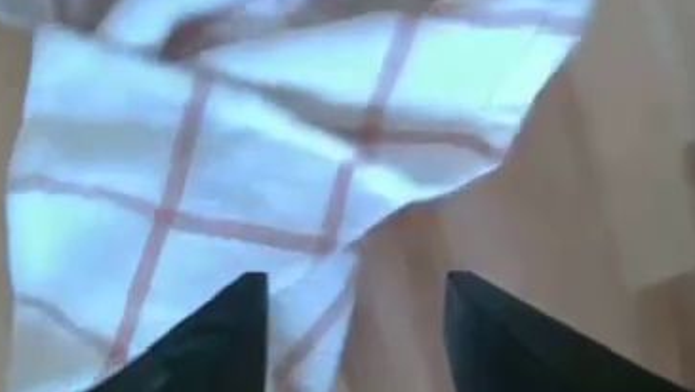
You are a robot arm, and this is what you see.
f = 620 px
Find the depth of pixel (240,347).
Answer:
Approximately 7.4 centimeters.
Compute the norm of the vector from pixel (575,29) to pixel (240,347).
Answer:
Approximately 20.8 centimeters.
In this photo, does pixel (471,50) lie less than 13 centimeters from the point the shot was taken from?
Answer:
No.
Estimate the camera's range to pixel (271,124).
Answer:
Approximately 24.2 centimeters.
Work out how far pixel (107,267) is from the camera's viewpoint.
Answer:
Approximately 24.4 centimeters.
